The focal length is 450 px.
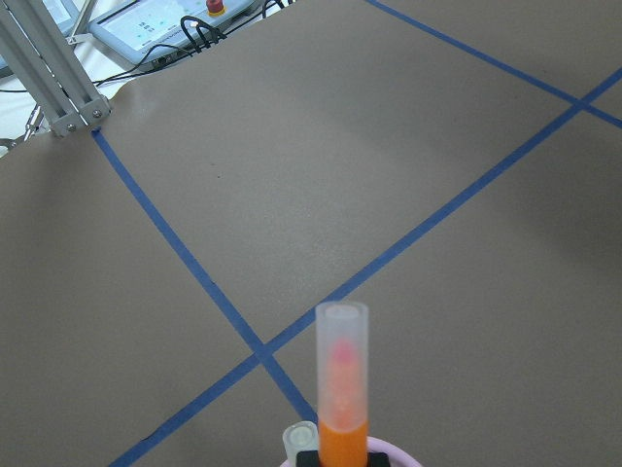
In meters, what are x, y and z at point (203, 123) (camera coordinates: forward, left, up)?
(0.517, 0.123, 0.129)

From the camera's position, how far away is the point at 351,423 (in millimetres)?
145

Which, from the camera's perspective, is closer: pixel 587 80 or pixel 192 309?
pixel 192 309

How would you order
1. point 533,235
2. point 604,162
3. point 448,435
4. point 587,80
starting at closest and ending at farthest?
point 448,435 < point 533,235 < point 604,162 < point 587,80

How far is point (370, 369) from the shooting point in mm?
331

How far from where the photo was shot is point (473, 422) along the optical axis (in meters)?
0.301

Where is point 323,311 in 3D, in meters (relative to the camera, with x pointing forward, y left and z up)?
(0.152, -0.004, -0.026)

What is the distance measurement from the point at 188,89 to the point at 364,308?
0.369 meters

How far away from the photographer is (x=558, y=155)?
42.1 cm

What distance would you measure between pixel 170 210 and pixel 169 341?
0.140 m

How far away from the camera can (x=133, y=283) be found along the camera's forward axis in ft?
1.322

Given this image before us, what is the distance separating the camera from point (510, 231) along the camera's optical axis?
0.382 meters

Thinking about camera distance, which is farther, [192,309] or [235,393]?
[192,309]

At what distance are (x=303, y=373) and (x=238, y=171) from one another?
22.4cm

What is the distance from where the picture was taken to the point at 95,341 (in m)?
0.375

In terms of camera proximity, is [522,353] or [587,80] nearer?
[522,353]

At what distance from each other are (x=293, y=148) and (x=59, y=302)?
265 mm

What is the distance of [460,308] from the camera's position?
1.144 ft

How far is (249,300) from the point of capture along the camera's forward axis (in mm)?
377

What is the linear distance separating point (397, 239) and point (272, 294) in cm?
11.8

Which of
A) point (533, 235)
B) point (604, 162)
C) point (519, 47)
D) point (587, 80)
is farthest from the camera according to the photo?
point (519, 47)

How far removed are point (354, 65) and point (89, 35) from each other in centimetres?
58.9

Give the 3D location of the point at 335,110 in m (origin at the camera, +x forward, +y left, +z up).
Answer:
(0.499, -0.027, 0.138)
